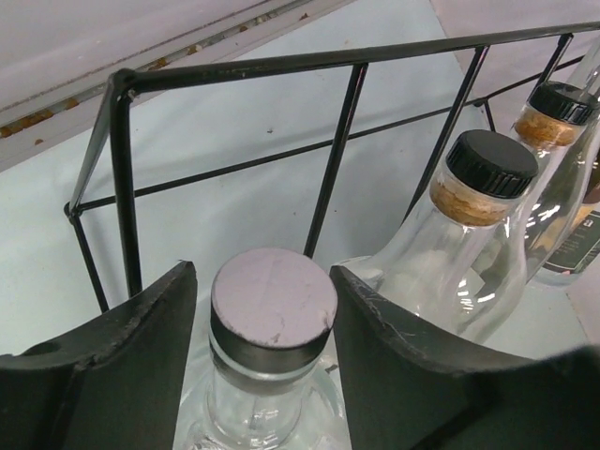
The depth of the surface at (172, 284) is 118 millimeters.
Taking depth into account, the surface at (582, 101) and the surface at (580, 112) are 5 millimeters apart.
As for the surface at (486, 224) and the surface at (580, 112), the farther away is the surface at (580, 112).
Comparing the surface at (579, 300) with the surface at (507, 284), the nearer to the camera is the surface at (507, 284).
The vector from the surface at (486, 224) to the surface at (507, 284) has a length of 143 millimeters.
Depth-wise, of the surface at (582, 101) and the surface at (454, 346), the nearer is the surface at (454, 346).
